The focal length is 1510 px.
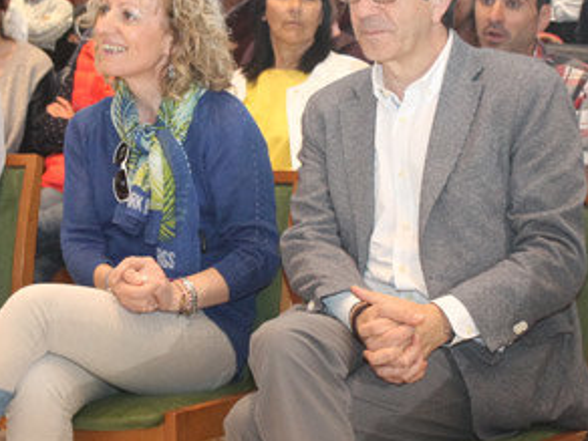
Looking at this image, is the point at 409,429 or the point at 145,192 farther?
the point at 145,192

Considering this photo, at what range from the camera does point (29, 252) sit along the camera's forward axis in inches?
128

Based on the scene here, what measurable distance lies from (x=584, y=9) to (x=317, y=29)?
1900 mm

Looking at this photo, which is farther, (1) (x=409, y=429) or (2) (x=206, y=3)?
(2) (x=206, y=3)

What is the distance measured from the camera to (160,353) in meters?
2.81

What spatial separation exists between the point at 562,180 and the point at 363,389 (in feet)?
1.64

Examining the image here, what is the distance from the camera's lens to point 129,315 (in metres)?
2.79

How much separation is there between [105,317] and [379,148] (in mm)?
586

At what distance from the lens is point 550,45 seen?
4703 millimetres

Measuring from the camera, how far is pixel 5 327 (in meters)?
2.70

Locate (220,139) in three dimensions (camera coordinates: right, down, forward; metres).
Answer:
(-0.15, -0.16, 3.00)

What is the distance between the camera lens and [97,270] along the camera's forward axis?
2969 millimetres

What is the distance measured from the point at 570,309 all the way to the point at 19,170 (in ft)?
4.25

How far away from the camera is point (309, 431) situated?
7.74 ft

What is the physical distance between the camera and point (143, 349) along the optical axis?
279 cm

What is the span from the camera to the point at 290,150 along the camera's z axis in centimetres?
384

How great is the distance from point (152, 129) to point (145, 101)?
96 millimetres

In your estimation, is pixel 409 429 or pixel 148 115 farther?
pixel 148 115

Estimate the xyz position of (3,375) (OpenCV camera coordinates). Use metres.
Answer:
(-0.52, 0.28, 2.70)

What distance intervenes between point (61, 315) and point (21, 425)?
22cm

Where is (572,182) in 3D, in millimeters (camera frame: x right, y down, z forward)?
(477, -65, 2602)
